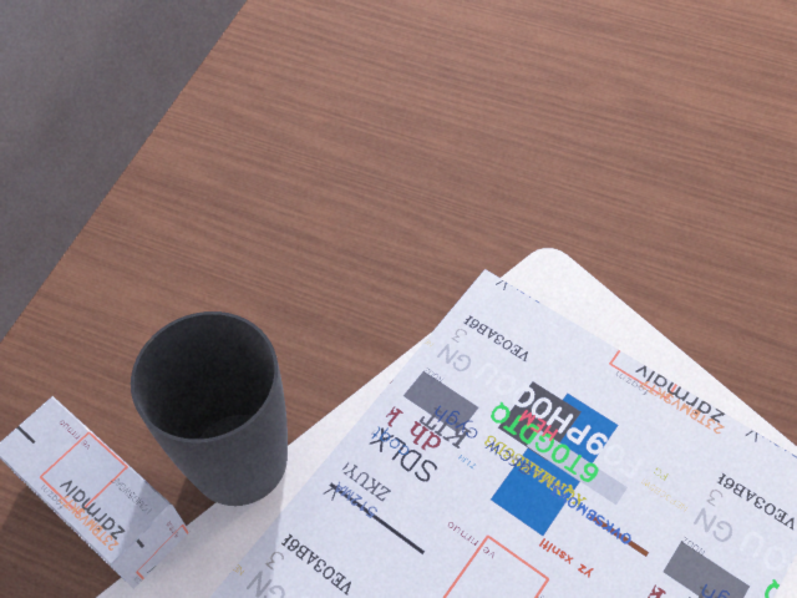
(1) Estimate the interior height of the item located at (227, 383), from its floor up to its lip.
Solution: 9cm
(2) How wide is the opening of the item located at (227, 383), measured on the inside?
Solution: 6cm
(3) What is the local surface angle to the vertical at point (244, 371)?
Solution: 4°
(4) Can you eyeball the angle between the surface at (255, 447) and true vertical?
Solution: 2°
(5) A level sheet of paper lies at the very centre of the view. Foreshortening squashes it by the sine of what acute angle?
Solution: 58°
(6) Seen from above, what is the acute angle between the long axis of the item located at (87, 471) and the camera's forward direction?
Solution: 49°
